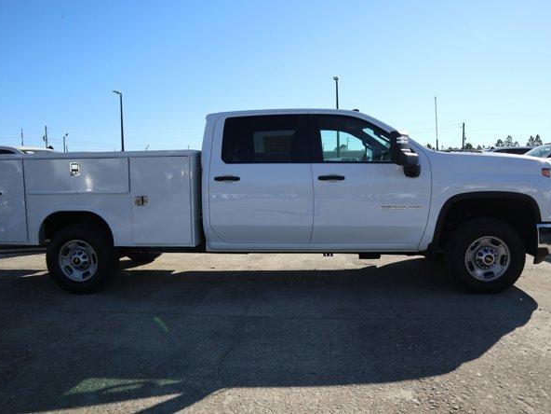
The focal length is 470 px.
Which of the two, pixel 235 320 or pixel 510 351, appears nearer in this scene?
pixel 510 351

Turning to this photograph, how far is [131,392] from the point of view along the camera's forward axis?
3297mm

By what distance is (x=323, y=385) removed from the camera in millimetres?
3364

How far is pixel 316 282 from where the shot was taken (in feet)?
20.2

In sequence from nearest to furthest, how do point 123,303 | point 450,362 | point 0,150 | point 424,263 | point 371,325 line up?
point 450,362 < point 371,325 < point 123,303 < point 424,263 < point 0,150

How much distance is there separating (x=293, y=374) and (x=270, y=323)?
113 centimetres

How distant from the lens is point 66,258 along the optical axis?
579 cm

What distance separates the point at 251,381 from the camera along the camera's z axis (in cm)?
344

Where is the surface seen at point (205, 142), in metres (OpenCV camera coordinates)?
(-0.83, -0.76, 5.56)

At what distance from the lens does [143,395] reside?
10.7 feet

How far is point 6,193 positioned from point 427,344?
198 inches

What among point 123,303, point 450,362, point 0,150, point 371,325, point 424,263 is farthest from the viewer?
point 0,150

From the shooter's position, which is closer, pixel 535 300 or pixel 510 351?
pixel 510 351

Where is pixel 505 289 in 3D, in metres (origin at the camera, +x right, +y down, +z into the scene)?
(2.65, 0.95, 5.49)

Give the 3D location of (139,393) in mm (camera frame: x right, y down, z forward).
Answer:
(-945, 1292, 3272)

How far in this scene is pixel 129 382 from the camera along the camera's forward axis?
343 cm

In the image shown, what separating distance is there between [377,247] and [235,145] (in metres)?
2.03

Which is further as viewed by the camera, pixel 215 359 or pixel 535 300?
pixel 535 300

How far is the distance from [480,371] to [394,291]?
2187mm

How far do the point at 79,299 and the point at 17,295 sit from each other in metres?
0.91

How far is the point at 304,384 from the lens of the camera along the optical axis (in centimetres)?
338

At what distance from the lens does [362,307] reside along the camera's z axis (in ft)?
16.7

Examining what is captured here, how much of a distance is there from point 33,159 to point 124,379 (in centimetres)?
333
